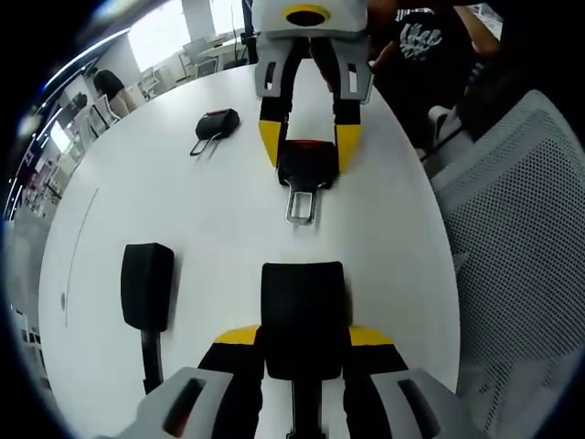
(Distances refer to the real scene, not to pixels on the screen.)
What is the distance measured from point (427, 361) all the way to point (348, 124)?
0.657 feet

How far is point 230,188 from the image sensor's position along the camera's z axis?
6.85 inches

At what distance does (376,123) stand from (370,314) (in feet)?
0.73

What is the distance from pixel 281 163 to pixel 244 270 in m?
0.09

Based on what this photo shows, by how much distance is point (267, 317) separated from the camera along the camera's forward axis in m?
0.10

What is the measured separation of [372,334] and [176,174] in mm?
246

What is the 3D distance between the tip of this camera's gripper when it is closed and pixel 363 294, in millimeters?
45

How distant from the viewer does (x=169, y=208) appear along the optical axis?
17.1 centimetres

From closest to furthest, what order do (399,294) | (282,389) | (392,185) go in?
(282,389) < (399,294) < (392,185)

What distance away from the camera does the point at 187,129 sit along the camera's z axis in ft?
0.77

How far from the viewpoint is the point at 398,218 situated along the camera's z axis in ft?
0.50

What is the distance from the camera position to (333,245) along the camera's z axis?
145 mm

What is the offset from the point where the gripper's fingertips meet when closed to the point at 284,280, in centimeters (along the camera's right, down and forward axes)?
(-1.2, -3.1, -0.8)

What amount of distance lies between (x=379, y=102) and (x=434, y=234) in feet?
0.74

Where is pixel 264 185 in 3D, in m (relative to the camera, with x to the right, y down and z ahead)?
(-0.033, -0.043, 0.173)

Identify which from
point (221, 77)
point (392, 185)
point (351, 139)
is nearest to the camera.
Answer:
point (351, 139)

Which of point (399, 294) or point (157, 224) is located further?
point (157, 224)

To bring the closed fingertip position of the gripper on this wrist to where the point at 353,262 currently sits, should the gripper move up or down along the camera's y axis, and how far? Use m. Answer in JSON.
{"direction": "up", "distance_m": 0.035}

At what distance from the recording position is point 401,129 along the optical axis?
206 mm

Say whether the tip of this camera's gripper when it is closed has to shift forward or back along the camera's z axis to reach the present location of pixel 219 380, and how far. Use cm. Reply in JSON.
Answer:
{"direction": "back", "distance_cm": 6.7}

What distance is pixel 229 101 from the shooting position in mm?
261

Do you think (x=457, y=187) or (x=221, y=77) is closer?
(x=457, y=187)

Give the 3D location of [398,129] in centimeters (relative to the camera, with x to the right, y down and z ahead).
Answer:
(12.9, -13.4, 20.5)

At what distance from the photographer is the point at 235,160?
0.19 meters

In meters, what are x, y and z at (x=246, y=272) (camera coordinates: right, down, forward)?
(-0.040, 0.030, 0.139)

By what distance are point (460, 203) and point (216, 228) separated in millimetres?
240
